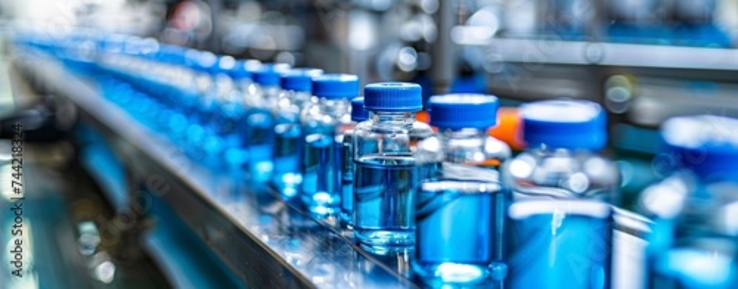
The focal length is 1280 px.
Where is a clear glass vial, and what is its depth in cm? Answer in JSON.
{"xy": [461, 193], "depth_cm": 38.7}
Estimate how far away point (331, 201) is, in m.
0.492
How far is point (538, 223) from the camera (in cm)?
35.5
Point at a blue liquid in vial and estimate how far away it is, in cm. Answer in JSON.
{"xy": [456, 229], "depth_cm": 38.3}
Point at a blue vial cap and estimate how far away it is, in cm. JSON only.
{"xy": [564, 124], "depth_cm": 34.4}
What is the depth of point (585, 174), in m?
0.354
